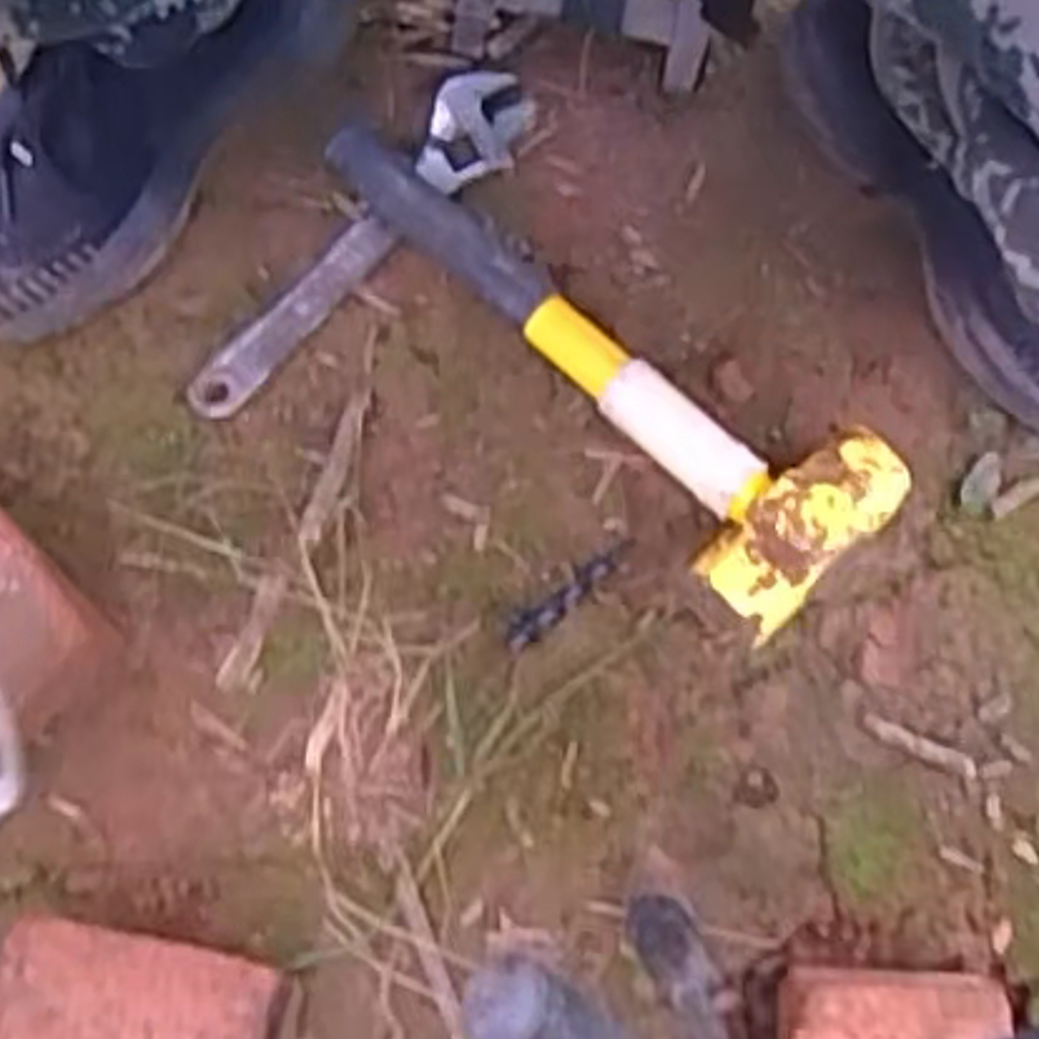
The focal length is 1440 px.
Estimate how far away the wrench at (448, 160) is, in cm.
73.8
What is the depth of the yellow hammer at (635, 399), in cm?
69.1
